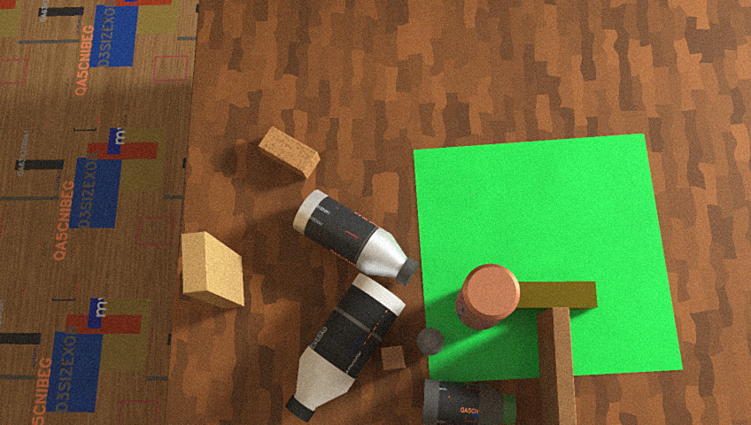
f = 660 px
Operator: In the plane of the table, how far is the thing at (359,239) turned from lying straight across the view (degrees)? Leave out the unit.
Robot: 33
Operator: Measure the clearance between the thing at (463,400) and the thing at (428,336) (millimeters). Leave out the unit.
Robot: 26
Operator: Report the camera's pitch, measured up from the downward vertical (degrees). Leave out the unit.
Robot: 15
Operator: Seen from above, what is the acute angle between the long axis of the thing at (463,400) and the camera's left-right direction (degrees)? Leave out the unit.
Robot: 5
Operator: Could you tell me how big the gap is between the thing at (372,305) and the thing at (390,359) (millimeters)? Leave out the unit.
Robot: 5
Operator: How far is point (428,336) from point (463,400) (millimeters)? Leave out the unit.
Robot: 76
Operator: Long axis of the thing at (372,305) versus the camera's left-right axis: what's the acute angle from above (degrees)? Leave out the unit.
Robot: 55
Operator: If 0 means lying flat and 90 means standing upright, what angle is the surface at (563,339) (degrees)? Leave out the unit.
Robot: 0
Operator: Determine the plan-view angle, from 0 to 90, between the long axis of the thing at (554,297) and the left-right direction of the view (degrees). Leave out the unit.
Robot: 0
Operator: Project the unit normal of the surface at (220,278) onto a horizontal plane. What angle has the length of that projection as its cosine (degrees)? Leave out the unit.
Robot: 0
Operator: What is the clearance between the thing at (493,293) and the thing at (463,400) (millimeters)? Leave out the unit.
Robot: 57
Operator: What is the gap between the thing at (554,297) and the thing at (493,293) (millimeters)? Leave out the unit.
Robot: 4
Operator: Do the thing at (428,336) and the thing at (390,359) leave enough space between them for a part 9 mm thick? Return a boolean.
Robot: True
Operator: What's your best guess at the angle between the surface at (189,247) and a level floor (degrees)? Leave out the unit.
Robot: 0
